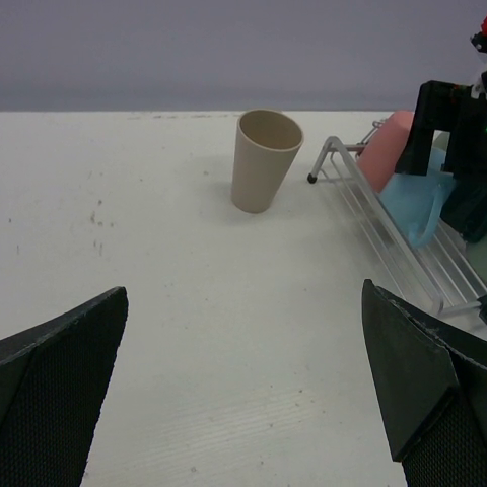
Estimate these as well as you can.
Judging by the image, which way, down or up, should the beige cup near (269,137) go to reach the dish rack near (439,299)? Down.
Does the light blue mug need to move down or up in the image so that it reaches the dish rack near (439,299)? Down.
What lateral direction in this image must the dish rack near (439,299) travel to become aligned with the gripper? Left.
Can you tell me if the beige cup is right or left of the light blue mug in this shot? Left.
